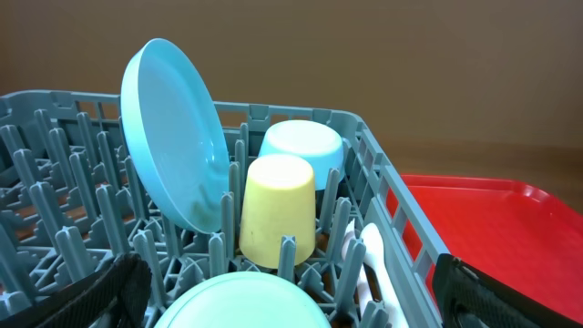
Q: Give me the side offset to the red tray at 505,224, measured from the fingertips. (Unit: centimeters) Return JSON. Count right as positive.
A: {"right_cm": 28.7}
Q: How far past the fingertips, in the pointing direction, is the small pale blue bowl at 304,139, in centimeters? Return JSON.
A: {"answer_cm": 25.8}
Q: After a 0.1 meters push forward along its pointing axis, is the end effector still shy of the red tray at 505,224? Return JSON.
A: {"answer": true}
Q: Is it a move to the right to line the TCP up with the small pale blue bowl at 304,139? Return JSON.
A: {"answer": true}
